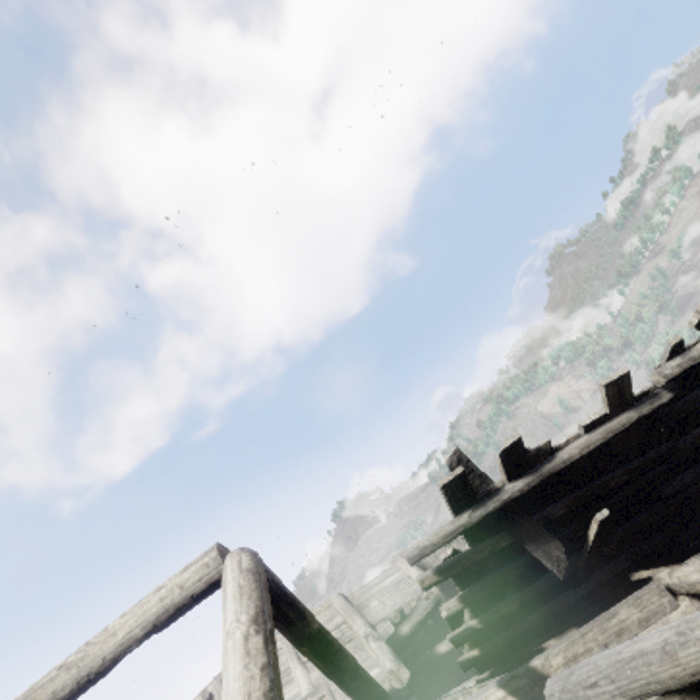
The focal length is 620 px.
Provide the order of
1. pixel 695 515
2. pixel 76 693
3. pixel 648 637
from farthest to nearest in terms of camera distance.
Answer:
1. pixel 695 515
2. pixel 76 693
3. pixel 648 637

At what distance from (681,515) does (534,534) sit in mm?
3242

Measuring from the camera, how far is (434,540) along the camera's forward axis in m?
7.52

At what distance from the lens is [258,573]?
20.5 feet

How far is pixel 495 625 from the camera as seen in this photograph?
355 inches

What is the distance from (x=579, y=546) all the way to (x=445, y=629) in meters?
11.8

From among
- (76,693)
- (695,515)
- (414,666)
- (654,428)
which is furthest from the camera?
(414,666)

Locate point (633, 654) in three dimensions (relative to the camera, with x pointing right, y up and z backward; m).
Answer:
(2.09, -2.27, -4.20)

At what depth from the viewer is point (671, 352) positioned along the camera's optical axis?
25.5ft

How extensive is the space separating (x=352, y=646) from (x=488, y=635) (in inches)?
331

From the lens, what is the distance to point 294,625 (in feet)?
23.8

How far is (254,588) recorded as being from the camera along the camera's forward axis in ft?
19.2

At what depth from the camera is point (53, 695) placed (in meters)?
6.50

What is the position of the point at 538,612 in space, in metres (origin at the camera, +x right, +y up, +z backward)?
(2.99, -4.20, -9.16)

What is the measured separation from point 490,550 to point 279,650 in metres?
13.0

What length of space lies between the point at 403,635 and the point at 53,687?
12244 millimetres

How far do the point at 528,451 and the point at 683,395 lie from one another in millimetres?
2368

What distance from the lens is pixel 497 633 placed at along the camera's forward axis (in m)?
9.12

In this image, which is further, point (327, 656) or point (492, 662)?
point (492, 662)

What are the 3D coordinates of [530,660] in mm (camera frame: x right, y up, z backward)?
(2546, -4399, -8018)

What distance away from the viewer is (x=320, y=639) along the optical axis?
755 centimetres

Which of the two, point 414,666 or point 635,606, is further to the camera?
point 414,666

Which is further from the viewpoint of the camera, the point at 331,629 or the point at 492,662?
the point at 331,629
